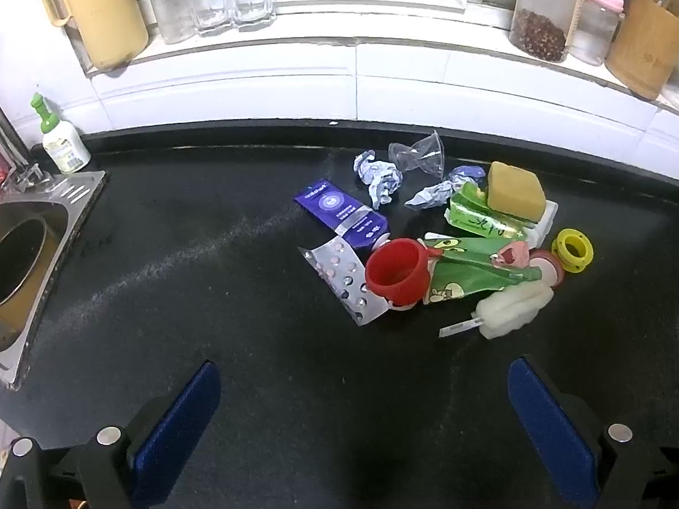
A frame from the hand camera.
If you edit the photo so the red cup and the soap bottle located at (68, 157) trade places, would the soap bottle located at (68, 157) then be on the right or left of the red cup? Answer: right
In a horizontally mirrored copy of this shot, the red cup sits on which side of the soap bottle located at (68, 157), right or left? Answer: left
If a printer prints this photo starting from its top edge, which of the red cup or the soap bottle located at (68, 157) gets printed first? Answer: the soap bottle
Does a band rising from the image's bottom edge touch the red cup before it touches the soap bottle located at (68, 157)? Answer: yes
